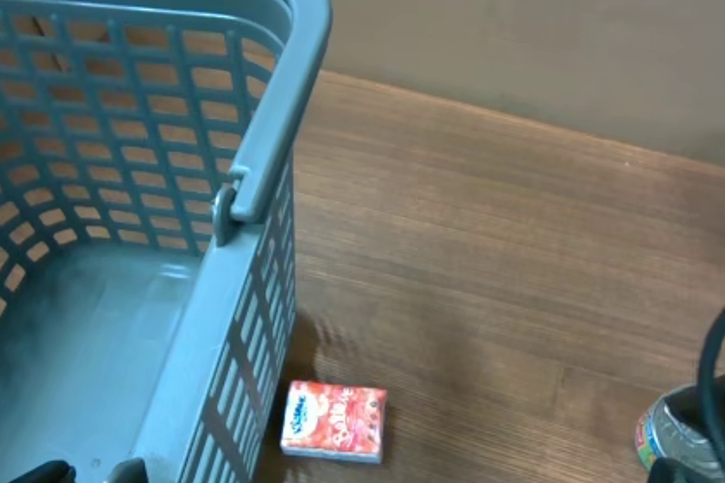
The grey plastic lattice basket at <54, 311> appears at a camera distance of 45.6 centimetres.
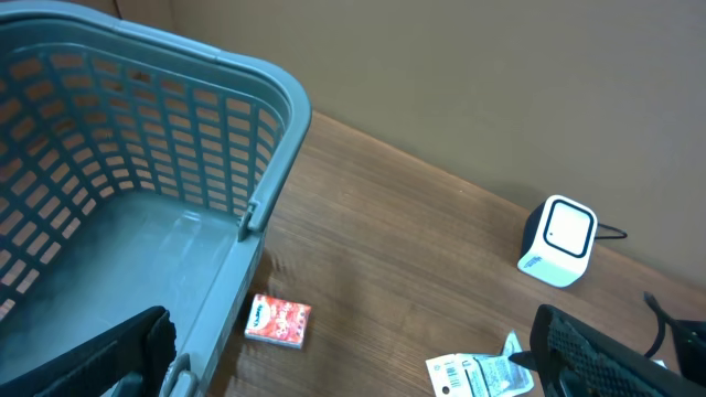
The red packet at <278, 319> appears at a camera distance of 44.8 centimetres.
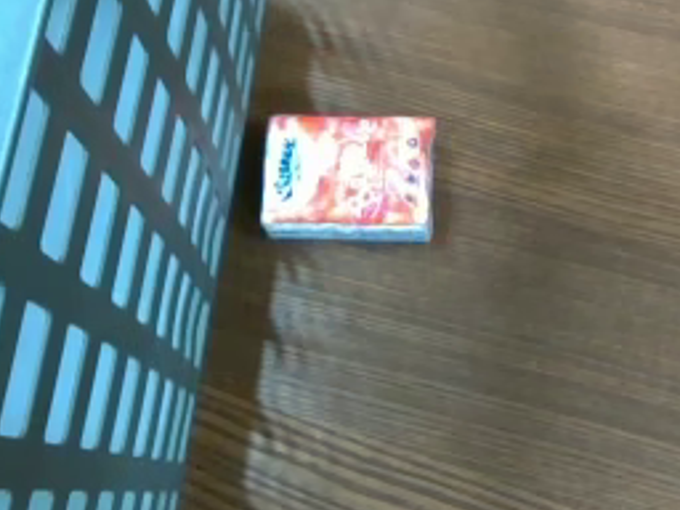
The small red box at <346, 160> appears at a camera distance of 37.1 centimetres.
